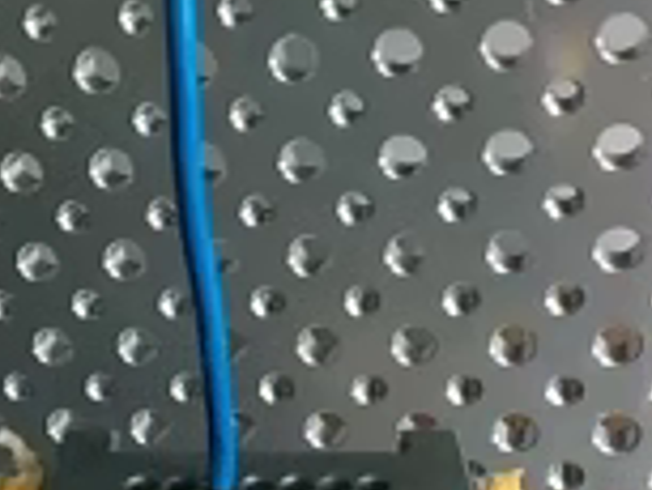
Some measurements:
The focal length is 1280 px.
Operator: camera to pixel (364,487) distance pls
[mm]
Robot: 120 mm.
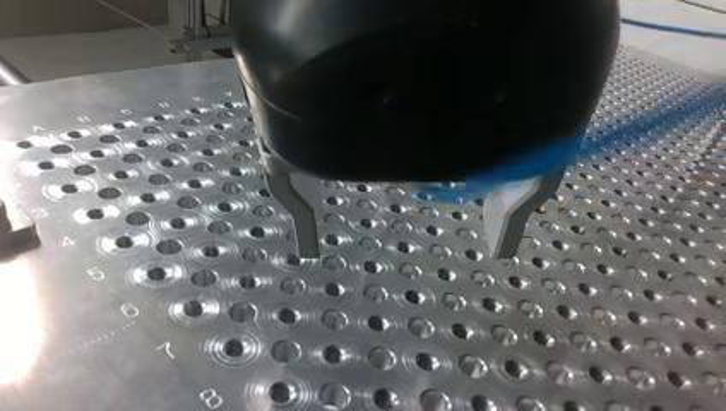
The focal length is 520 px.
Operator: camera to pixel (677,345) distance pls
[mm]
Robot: 185 mm.
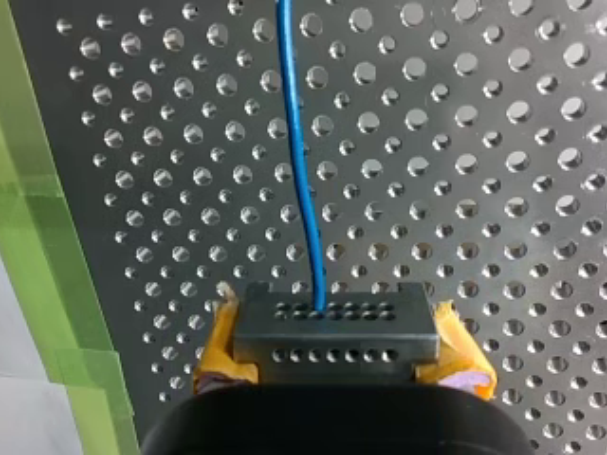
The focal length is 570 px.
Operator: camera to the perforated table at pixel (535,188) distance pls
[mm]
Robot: 236 mm.
